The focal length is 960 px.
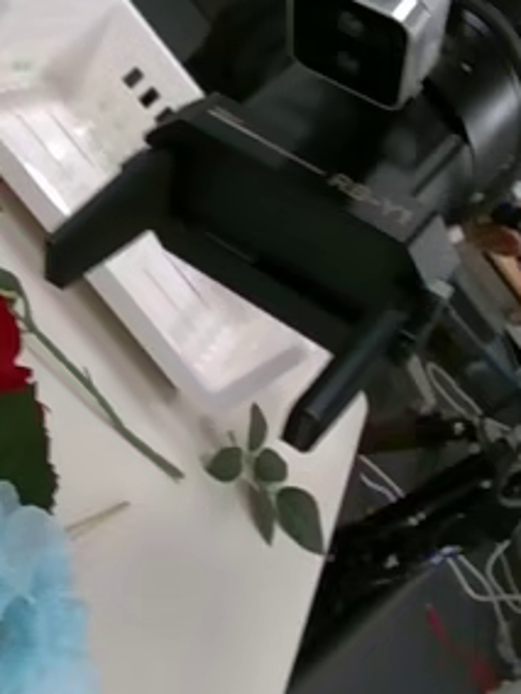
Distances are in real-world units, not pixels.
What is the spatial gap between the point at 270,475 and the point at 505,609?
112.14 inches

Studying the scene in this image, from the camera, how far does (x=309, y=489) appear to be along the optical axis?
0.893 metres

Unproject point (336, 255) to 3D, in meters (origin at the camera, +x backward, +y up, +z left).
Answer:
(-0.334, 0.031, -0.025)

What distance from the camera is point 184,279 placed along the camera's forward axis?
913mm

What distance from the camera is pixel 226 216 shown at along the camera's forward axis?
0.351 metres

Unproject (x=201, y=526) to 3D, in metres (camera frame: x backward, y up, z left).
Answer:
(-0.708, -0.133, 0.044)

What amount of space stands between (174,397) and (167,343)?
2.50 inches

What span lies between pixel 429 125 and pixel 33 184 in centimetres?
42.7

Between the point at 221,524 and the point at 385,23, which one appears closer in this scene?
the point at 385,23

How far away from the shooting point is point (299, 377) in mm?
1028

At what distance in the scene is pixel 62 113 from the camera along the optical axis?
913 mm

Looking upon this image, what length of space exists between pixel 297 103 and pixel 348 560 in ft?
3.090

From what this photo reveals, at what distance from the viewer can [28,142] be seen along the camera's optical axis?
32.24 inches

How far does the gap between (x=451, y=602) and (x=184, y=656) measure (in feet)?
8.807

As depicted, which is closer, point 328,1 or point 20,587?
point 328,1

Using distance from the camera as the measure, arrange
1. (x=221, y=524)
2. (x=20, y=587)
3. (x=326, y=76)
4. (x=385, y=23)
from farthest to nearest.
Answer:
(x=221, y=524) → (x=20, y=587) → (x=326, y=76) → (x=385, y=23)

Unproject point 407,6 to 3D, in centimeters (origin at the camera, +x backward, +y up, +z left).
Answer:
(-29.6, 10.3, -4.3)

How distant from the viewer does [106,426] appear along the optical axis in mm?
681

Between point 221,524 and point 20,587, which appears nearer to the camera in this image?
point 20,587

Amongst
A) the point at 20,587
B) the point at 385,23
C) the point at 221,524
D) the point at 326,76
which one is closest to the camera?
the point at 385,23

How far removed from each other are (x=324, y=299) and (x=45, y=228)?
469 millimetres

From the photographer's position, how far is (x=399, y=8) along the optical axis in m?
0.295

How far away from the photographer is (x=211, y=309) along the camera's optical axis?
92.5cm
